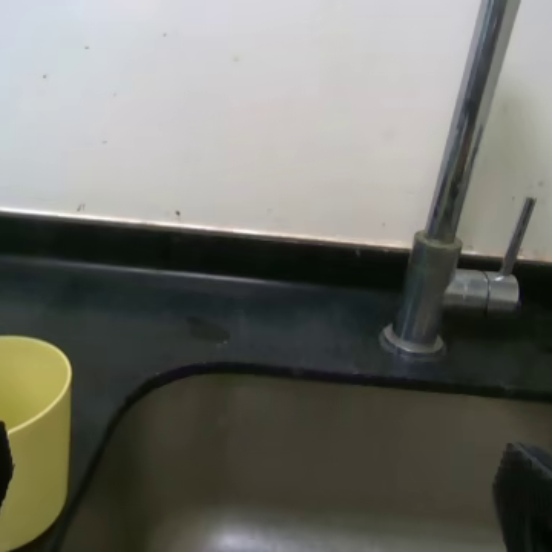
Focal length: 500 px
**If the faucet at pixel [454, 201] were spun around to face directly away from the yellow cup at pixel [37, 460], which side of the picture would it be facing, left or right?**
Right

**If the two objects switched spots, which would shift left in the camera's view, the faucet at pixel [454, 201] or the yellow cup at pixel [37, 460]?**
The faucet

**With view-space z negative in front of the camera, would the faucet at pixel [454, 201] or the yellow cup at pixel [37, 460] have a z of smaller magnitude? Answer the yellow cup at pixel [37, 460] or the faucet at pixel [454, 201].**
The yellow cup

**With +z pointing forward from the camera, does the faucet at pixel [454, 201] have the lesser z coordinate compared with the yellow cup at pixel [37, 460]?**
No

